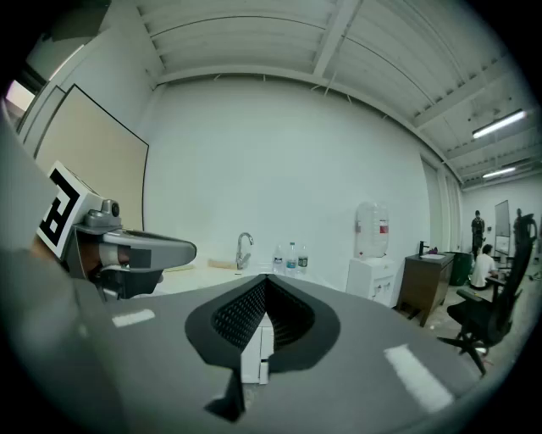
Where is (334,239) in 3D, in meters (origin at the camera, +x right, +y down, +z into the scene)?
(0.458, 0.175, 0.865)

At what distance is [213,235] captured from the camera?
777mm

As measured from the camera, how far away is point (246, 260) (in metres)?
0.752

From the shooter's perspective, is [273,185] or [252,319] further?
[273,185]

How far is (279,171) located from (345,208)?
56.4cm

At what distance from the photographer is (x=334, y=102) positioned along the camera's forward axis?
3.216 feet

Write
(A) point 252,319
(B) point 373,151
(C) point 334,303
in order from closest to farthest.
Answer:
1. (C) point 334,303
2. (A) point 252,319
3. (B) point 373,151

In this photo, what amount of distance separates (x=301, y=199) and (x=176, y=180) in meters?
0.897

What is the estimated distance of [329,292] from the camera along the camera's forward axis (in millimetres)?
74

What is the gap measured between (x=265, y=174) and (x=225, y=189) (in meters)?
0.284

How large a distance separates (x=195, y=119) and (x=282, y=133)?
2.378 feet

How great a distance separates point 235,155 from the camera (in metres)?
0.825

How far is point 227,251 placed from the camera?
77.9cm

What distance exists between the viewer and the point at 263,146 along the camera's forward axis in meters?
0.851

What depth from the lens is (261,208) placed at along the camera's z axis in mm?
822

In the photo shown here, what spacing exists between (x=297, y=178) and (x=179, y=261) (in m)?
0.855

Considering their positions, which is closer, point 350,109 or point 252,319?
point 252,319

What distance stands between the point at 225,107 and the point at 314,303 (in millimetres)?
1293

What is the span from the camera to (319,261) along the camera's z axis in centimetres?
84.0

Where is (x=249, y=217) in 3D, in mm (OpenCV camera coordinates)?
(-143, 13, 810)

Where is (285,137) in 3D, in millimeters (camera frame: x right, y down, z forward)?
(106, -586, 876)

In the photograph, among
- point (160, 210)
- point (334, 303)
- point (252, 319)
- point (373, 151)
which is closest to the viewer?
point (334, 303)

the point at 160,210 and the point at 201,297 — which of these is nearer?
the point at 201,297
